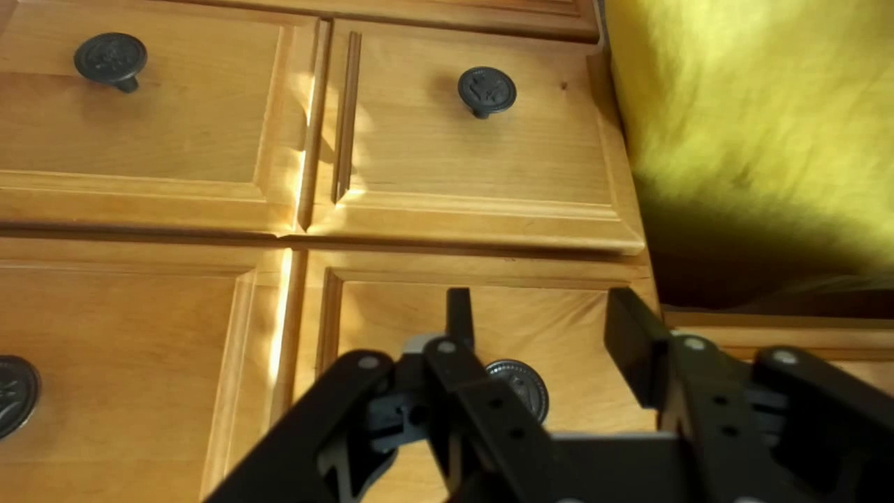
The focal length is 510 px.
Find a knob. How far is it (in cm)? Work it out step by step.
Pixel: (529, 384)
Edge pixels: (500, 360), (548, 408)
Apparent size = √((548 − 500)² + (408 − 360)²) = 68 px
Actual size ≈ 2.6 cm
Depth = focal length × actual size ÷ apparent size = 510 × 2.6 ÷ 68 = 19.5 cm
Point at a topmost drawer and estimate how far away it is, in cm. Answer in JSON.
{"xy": [398, 314], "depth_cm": 22.7}
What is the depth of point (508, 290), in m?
0.24
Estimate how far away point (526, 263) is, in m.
0.25
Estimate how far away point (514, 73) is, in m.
0.30
